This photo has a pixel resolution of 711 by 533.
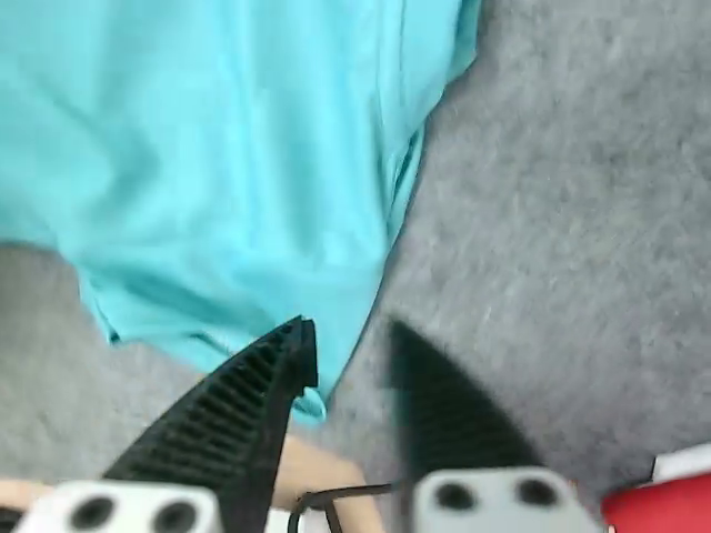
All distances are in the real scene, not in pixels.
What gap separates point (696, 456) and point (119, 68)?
0.318 m

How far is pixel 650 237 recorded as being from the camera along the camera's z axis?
8.57 inches

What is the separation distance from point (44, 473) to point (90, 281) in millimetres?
111

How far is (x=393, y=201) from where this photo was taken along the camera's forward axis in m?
0.213

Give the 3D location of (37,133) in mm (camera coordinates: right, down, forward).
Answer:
(-129, -52, 209)

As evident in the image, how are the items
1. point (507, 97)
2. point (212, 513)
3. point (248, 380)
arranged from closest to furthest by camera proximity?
1. point (212, 513)
2. point (248, 380)
3. point (507, 97)

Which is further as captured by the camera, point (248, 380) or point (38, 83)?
point (38, 83)

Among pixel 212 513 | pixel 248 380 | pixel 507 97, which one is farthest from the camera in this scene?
pixel 507 97

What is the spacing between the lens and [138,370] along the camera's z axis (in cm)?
23.6

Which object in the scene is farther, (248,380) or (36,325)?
(36,325)

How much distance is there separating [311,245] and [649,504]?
0.197 m

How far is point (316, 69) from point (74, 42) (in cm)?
9.5

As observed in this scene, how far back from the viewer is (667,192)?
21.2 cm

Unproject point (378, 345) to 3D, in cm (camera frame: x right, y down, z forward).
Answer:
(1.4, 4.0, 23.2)

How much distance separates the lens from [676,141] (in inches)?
8.10

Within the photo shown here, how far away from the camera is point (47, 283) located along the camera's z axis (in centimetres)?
22.5

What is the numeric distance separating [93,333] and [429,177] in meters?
0.166

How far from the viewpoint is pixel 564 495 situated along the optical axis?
2.95 inches

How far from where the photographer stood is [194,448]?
0.088 meters

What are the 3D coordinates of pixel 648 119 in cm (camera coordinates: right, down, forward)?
(12.1, -5.6, 20.3)

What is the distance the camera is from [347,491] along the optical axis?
0.257 metres

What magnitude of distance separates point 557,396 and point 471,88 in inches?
5.84

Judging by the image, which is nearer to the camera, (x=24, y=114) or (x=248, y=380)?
(x=248, y=380)
